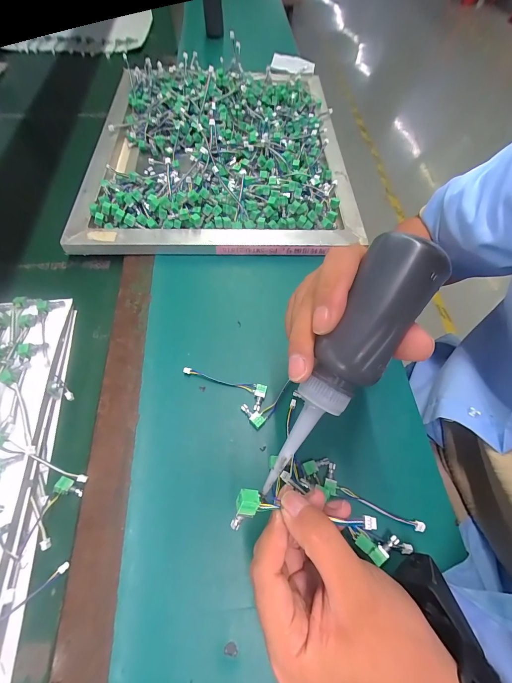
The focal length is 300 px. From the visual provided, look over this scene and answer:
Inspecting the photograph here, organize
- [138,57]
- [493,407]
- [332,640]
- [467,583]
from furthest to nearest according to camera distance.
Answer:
[138,57]
[493,407]
[467,583]
[332,640]

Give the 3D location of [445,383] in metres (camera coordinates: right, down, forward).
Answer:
(0.221, 0.050, 0.350)

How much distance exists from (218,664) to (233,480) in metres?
0.128

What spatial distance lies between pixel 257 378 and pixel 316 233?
0.759 ft

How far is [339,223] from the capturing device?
439 millimetres

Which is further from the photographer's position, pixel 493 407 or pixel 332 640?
pixel 493 407

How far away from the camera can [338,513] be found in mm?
202

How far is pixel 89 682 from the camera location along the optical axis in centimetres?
22.5

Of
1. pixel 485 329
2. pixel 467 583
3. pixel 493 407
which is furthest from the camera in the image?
pixel 485 329

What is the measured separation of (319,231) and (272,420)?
0.904ft

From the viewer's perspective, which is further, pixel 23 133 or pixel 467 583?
pixel 23 133

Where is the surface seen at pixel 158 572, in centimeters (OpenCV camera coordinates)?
(-8.1, 19.2, 25.0)

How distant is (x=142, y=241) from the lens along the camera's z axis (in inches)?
16.15

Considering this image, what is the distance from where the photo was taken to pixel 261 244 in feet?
1.374

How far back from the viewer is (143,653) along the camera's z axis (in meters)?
0.225

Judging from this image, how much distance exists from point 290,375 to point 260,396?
0.504ft

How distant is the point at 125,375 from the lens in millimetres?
339

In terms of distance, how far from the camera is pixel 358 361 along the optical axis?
16.5 cm

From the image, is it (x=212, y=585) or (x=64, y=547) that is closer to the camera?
(x=212, y=585)

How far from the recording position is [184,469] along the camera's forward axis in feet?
0.966

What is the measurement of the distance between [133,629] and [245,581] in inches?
3.55

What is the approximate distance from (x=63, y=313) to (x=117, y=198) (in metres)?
0.189

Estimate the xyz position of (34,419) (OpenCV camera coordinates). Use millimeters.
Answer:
(-219, 77, 296)
